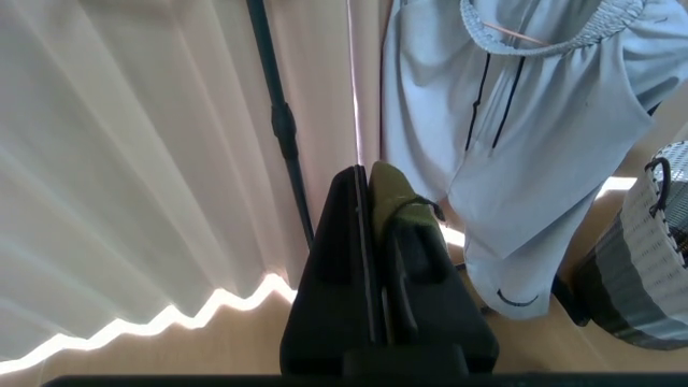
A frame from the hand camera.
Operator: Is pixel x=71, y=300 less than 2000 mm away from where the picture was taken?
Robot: yep
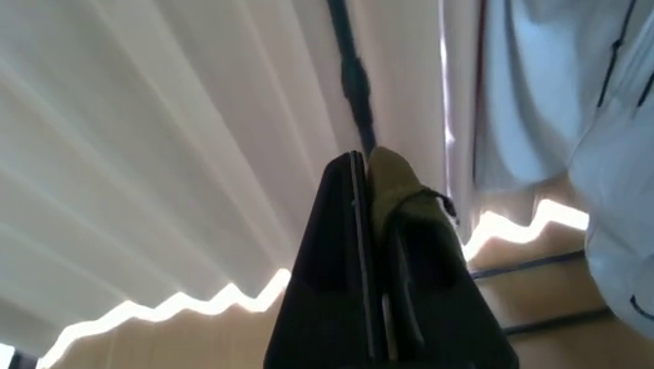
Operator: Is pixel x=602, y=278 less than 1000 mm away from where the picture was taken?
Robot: yep
